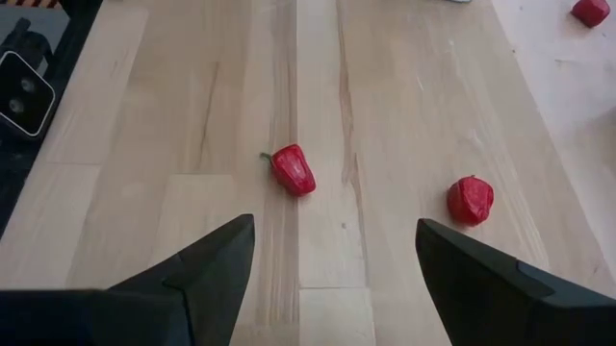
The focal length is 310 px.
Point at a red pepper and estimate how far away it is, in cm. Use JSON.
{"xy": [293, 170], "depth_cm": 21.6}
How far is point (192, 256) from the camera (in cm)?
7.2
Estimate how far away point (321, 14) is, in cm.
32.4
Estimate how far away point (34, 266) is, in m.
0.189
